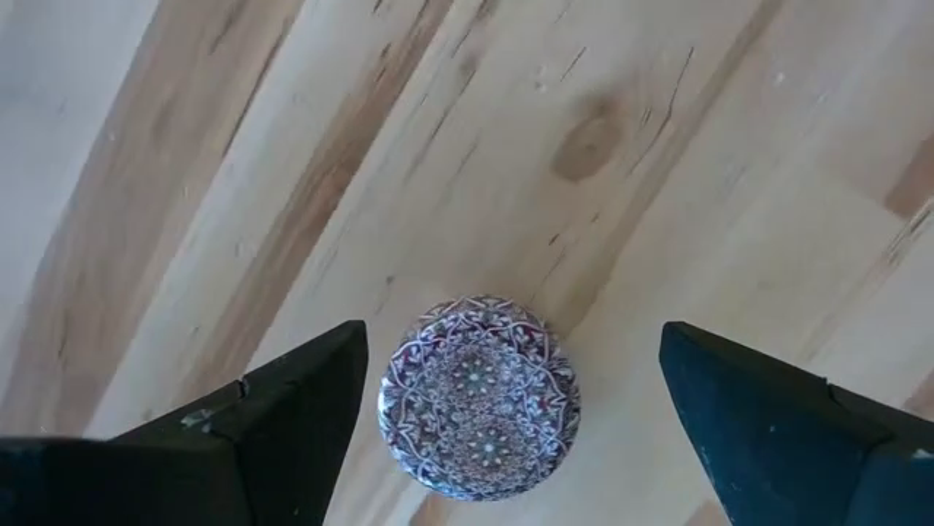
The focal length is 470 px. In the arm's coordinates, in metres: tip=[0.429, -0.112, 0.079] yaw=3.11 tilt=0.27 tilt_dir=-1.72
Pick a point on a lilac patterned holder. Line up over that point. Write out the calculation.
Lilac patterned holder: at (479, 398)
Spot straight below the gripper: (501, 326)
Gap right in the picture: about -0.006 m
Gap up in the picture: about -0.022 m
Picture right, in the arm's axes = (cos(yaw), sin(yaw)) = (cos(3.11), sin(3.11)) = (-1.000, 0.032)
Picture up, in the arm's axes = (-sin(yaw), cos(yaw)) = (-0.032, -1.000)
Move = gap right * picture right + gap up * picture up = -0.006 * (-1.000, 0.032) + (-0.022) * (-0.032, -1.000) = (0.007, 0.022) m
New position = tip + move = (0.429, -0.112) + (0.007, 0.022) = (0.436, -0.090) m
Distance to move = sqrt(0.007^2 + 0.022^2) = 0.023 m
Already lined up (within 0.02 m)? 0.023 >= 0.02, so no
